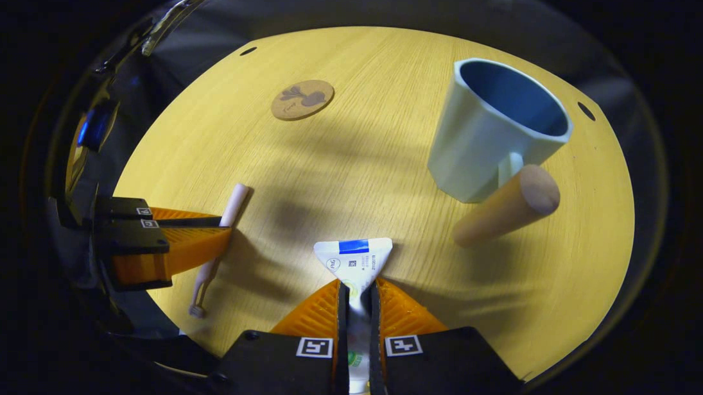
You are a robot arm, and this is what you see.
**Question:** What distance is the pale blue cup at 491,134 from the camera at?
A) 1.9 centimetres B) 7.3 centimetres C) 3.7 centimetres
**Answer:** B) 7.3 centimetres

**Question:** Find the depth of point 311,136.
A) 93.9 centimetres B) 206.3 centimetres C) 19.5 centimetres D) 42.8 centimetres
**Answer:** C) 19.5 centimetres

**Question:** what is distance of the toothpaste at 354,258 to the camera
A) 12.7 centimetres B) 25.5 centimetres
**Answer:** A) 12.7 centimetres

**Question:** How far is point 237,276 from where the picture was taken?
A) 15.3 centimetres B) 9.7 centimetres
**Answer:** A) 15.3 centimetres

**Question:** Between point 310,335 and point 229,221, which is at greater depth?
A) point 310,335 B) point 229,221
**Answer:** B) point 229,221

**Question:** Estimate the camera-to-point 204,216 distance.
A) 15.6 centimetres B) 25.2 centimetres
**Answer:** A) 15.6 centimetres

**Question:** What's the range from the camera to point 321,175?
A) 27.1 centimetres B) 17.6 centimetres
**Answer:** B) 17.6 centimetres

